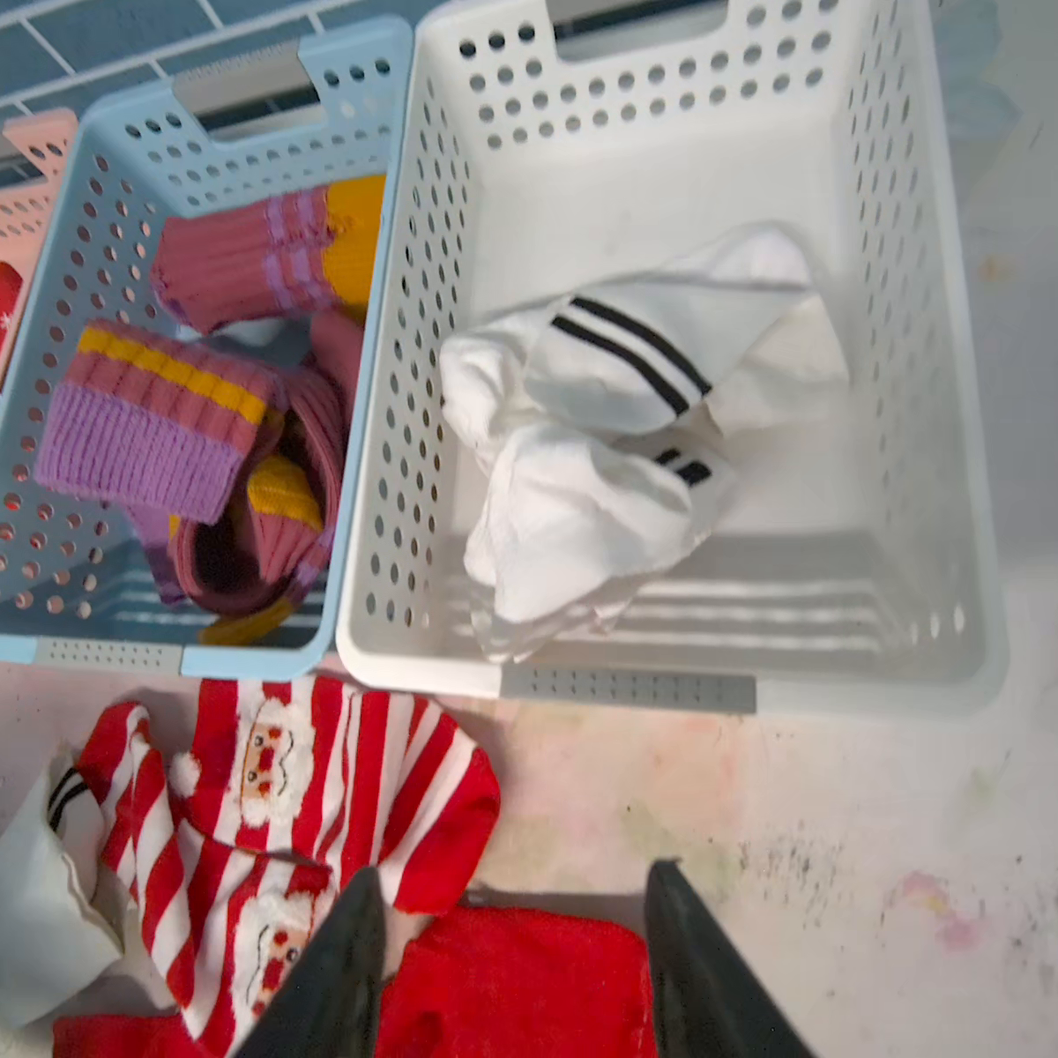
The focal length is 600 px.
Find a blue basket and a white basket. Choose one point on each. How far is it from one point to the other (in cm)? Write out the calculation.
Blue basket: at (52, 589), depth ≈ 32.4 cm
White basket: at (587, 160), depth ≈ 34.0 cm
Difference in the image plane ≈ 37.2 cm
Depth difference = 34.0 − 32.4 = 1.6 cm
Straight-line distance = √(difference in the image plane² + depth difference²) = √(37.2² + 1.6²) = 37.2 cm
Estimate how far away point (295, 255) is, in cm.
31.8
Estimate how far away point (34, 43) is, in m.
0.400
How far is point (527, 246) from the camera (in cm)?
33.8
